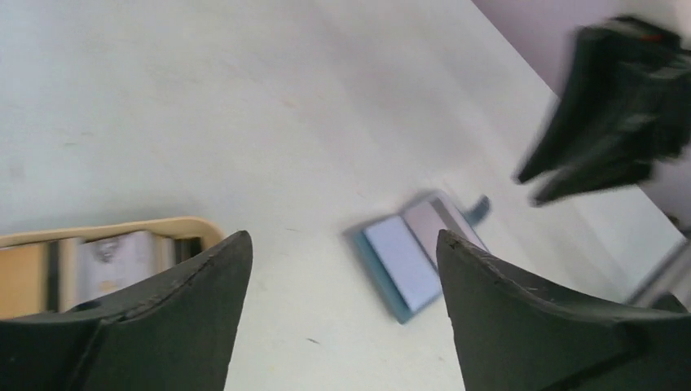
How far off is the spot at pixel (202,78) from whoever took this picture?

43.6 centimeters

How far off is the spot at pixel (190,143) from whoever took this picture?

38.8 centimeters

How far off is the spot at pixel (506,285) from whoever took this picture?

8.7 centimeters

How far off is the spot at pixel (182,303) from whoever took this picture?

8.9 centimeters

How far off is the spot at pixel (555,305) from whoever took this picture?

7.2 centimeters

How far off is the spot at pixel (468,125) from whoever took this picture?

53.7 centimeters

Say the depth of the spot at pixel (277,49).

49.7 centimeters

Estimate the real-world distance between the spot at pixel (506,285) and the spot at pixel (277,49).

49.1 centimeters

